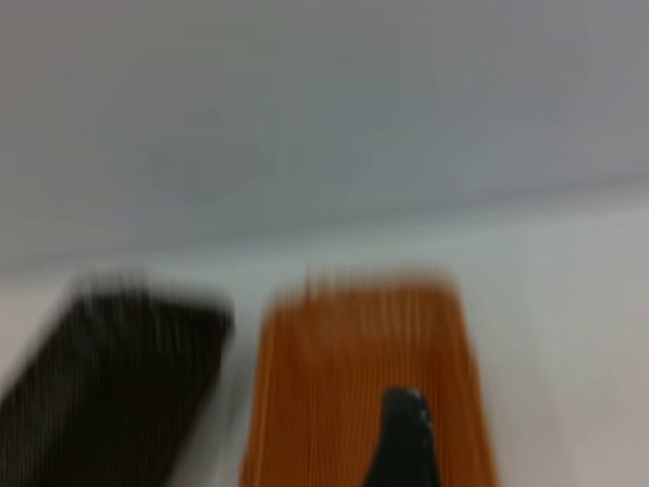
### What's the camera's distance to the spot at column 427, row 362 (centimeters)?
Looks like 64.9 cm.

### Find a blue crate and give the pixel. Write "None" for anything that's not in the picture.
None

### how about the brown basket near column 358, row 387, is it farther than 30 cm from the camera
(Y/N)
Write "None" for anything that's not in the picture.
Y.

